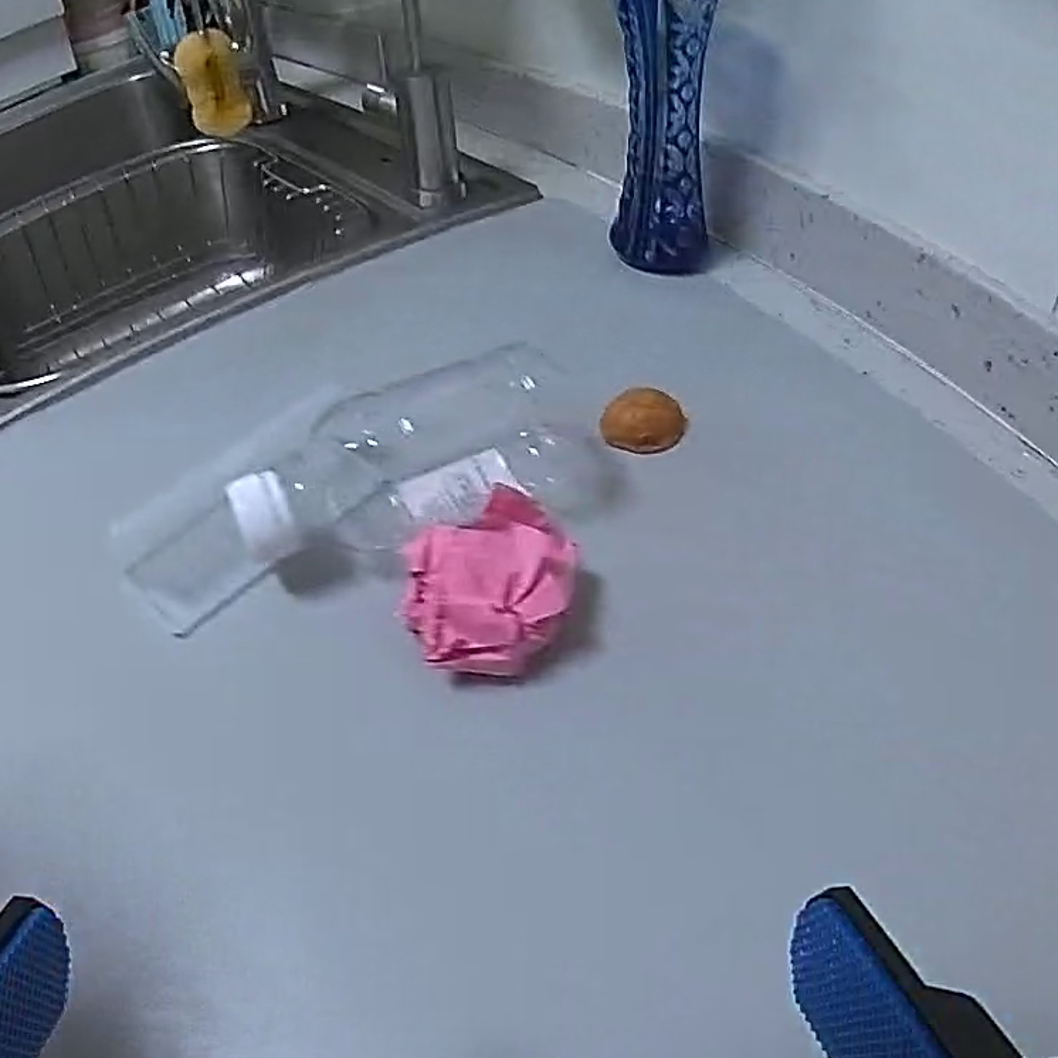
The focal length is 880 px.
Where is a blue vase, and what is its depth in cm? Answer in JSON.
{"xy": [661, 118], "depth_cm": 36.1}
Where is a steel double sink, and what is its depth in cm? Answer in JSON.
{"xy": [155, 237], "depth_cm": 69.1}
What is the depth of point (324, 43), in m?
0.698
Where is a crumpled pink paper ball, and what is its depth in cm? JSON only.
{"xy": [497, 599], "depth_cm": 27.3}
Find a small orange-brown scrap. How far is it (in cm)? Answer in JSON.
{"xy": [643, 419], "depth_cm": 34.3}
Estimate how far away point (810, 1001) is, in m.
0.101
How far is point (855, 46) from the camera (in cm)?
30.0
